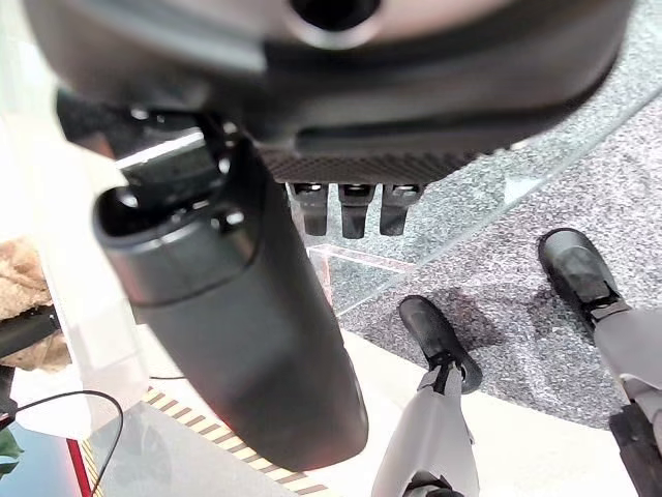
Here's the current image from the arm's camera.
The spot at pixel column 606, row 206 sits 0.492 meters from the camera.
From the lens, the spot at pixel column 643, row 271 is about 0.482 meters away.
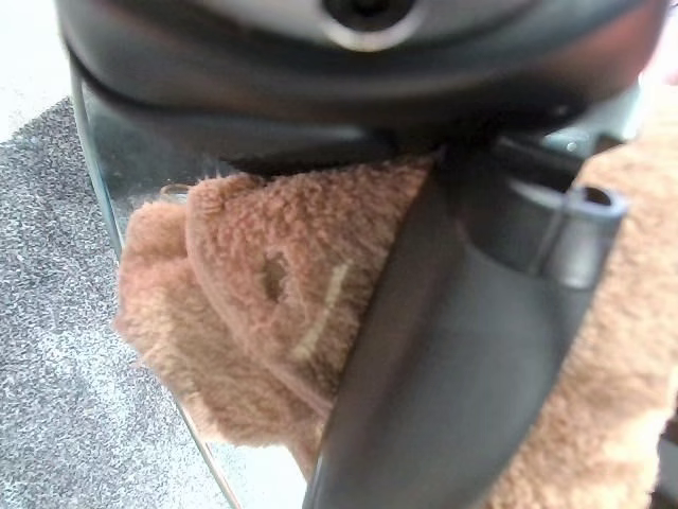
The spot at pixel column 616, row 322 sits 0.066 meters from the camera.
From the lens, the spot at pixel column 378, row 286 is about 0.069 meters away.
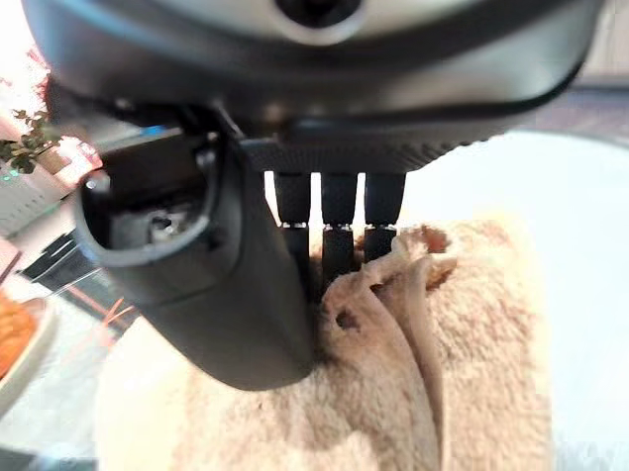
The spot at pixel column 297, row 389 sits 0.106 meters from the camera.
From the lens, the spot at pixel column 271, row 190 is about 0.139 meters away.
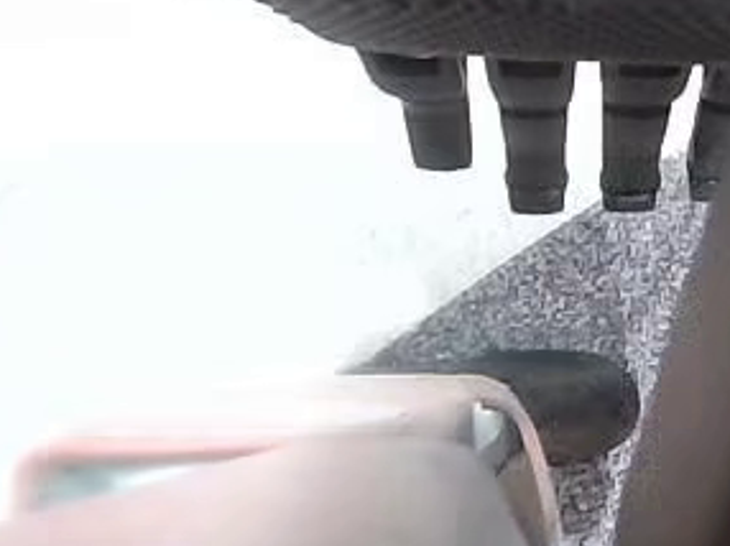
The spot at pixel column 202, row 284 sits 0.543 meters from the camera.
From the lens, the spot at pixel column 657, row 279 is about 0.498 meters away.
